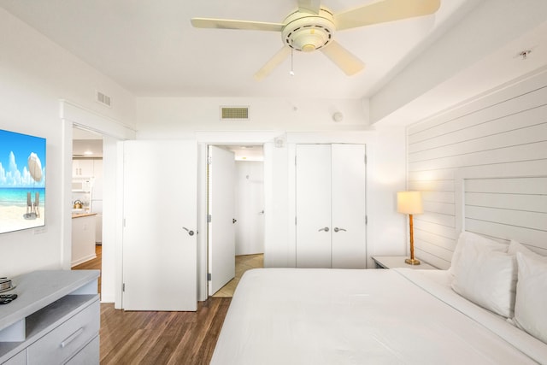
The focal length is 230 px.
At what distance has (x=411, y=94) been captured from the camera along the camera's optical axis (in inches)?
84.2

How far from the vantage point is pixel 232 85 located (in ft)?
8.70

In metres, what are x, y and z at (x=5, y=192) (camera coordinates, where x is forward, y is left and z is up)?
(1.44, 1.71, -0.07)

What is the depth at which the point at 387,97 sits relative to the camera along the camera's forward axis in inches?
102

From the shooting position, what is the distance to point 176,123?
9.89ft

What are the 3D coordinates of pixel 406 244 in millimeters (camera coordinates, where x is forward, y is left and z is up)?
(2951, -1729, -801)

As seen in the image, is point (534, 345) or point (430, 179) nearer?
point (534, 345)

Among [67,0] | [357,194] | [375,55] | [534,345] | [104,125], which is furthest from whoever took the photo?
[357,194]

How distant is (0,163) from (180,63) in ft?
4.96

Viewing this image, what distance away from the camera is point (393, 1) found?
103 centimetres

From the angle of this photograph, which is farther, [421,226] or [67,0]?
[421,226]

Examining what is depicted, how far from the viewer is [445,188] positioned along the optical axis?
228 centimetres

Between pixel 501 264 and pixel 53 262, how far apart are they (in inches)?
126

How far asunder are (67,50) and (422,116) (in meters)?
3.55

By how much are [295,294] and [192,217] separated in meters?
1.67

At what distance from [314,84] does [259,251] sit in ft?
12.0

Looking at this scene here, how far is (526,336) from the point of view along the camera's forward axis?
1143 millimetres

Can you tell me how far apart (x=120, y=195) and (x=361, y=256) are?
3.13 metres

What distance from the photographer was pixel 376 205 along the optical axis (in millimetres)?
2961

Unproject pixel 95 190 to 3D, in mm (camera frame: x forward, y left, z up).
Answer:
(5938, 4665, -201)

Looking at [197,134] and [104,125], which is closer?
[104,125]

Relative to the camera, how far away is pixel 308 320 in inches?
51.8

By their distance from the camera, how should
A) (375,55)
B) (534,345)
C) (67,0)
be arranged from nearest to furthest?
(534,345), (67,0), (375,55)
